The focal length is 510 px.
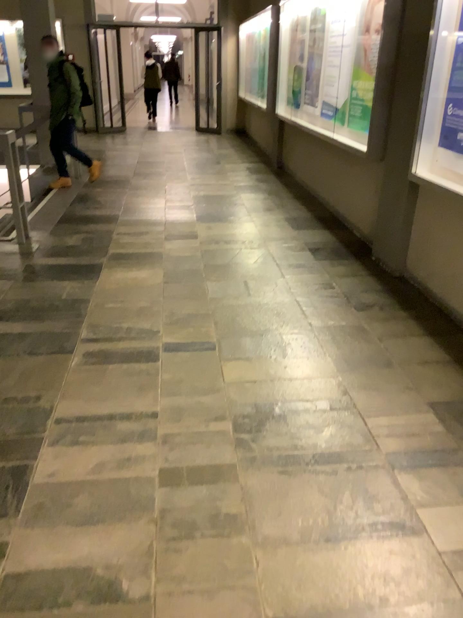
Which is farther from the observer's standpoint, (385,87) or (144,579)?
(385,87)

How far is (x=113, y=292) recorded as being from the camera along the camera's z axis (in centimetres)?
342

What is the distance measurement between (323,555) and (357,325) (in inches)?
65.6

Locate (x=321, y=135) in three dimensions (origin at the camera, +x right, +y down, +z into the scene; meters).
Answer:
(0.86, -1.60, 4.91)

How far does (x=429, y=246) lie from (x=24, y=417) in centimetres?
265

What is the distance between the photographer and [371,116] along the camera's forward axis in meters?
3.93

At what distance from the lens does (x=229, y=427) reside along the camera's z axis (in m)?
2.16

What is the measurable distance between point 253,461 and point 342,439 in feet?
1.32

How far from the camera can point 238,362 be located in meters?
2.65

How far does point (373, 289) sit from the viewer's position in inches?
140

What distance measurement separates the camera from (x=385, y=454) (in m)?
2.04

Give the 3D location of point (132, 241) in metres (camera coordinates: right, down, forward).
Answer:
(-0.83, -0.52, 4.36)

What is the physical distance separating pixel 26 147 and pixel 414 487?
3.95 meters

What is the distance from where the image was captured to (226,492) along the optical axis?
1.83 metres

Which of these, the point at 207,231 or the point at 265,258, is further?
the point at 207,231

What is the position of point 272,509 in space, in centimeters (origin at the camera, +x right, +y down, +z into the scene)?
(14, 71, 176)

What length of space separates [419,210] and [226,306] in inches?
58.9

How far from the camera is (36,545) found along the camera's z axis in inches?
63.2

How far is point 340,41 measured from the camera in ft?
15.2

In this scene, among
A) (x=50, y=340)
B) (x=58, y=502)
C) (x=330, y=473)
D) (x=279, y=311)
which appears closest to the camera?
(x=58, y=502)

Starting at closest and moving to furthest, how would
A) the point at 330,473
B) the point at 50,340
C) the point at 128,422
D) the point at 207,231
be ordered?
the point at 330,473, the point at 128,422, the point at 50,340, the point at 207,231

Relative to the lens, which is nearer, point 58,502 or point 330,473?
point 58,502

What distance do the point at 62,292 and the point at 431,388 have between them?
92.6 inches
